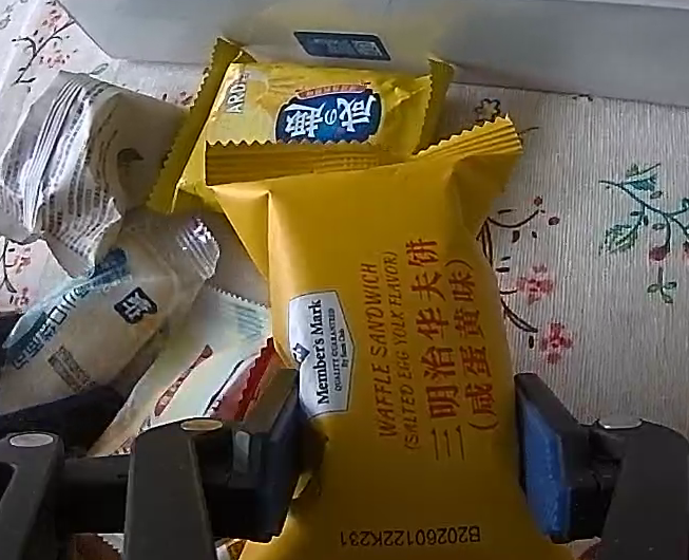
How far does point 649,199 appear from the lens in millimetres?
212

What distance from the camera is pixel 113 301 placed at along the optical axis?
0.240 meters

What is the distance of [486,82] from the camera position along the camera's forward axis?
0.240m

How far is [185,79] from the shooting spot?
30.0cm

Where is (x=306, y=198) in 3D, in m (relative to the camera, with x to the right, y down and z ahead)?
(-0.007, -0.015, 0.143)

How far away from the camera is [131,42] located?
0.976 ft

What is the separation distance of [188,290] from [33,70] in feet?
0.574

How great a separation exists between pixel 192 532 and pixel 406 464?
0.167 feet

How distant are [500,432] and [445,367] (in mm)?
14

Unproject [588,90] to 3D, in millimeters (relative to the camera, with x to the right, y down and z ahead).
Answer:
(74, -57, 226)

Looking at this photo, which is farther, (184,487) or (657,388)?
(657,388)

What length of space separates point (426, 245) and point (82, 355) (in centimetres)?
14.3

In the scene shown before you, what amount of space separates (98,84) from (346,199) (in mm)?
151

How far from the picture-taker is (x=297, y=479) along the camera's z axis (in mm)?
117

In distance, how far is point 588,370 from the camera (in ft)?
0.659

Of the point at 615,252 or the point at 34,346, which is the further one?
the point at 34,346

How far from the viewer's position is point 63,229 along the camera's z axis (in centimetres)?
25.3

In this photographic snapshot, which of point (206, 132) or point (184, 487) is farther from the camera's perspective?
point (206, 132)

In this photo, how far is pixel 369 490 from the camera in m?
0.118

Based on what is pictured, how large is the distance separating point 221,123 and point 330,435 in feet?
0.499

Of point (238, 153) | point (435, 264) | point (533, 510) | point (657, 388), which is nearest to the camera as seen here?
point (533, 510)

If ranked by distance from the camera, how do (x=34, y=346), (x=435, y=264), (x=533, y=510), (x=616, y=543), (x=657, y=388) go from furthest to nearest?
(x=34, y=346), (x=657, y=388), (x=435, y=264), (x=533, y=510), (x=616, y=543)

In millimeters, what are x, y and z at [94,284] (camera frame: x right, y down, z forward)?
(-80, 3, 244)
